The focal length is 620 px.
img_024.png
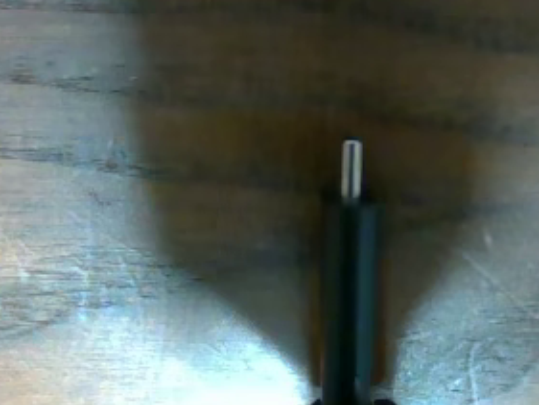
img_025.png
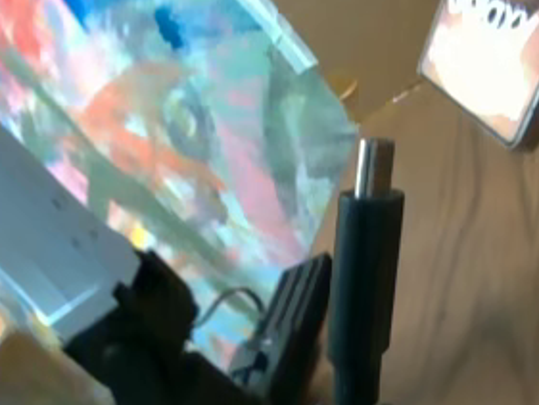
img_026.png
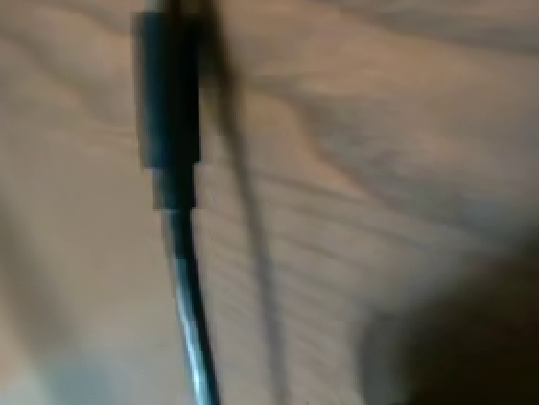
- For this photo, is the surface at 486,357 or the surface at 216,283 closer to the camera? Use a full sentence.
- Of the surface at 486,357 and the surface at 216,283, the one in front from the camera's view is the surface at 486,357.
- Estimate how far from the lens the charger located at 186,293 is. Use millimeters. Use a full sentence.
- The scene depth at the charger located at 186,293 is 114 millimeters.
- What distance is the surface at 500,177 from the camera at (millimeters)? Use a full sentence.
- The camera sees the surface at 500,177 at a depth of 61 millimeters.
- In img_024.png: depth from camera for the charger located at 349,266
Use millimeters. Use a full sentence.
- The estimated depth of the charger located at 349,266 from the camera is 84 millimeters.
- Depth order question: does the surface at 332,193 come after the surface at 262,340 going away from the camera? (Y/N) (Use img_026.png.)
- N
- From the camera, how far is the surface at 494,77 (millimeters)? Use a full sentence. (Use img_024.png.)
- Seen from the camera, the surface at 494,77 lies at a depth of 73 millimeters.
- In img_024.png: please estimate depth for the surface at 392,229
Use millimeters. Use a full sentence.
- The surface at 392,229 is at a depth of 83 millimeters.
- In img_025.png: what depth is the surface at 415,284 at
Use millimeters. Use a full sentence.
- The surface at 415,284 appears at a camera distance of 488 millimeters.
